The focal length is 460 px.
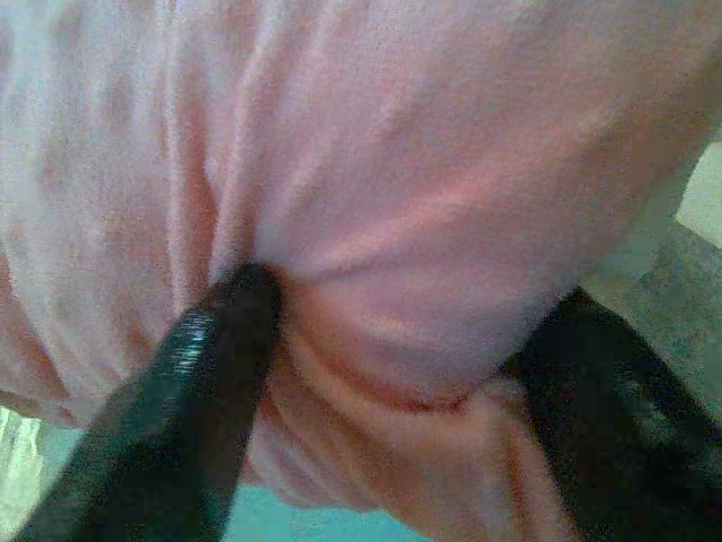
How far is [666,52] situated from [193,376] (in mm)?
75

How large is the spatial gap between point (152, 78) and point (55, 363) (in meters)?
0.08

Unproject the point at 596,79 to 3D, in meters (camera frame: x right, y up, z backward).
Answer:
(0.030, 0.024, -0.058)

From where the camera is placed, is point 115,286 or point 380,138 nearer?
point 380,138

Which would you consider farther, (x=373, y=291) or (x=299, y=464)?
(x=299, y=464)

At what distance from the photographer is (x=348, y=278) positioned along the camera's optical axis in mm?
86

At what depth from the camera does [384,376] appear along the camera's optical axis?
0.285 ft

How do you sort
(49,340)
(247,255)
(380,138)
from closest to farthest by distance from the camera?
(380,138), (247,255), (49,340)

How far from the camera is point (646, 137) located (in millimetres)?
61

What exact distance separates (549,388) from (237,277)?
6.2 cm

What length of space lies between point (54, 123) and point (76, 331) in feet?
0.16

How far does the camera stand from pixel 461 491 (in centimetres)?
8.2

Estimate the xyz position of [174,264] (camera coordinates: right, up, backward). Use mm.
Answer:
(-39, 0, -95)

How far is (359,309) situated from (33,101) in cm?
9.1

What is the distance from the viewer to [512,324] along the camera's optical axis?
0.07 m

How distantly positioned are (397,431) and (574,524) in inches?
1.28

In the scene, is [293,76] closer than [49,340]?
Yes

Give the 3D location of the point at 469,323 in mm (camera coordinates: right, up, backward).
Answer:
(17, -9, -72)

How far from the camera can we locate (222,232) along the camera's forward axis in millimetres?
91

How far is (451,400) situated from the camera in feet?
0.28

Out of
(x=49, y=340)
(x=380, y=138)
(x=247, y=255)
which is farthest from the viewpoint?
(x=49, y=340)

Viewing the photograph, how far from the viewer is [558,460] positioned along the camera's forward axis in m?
0.08

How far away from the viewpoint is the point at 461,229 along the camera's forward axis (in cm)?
6.7
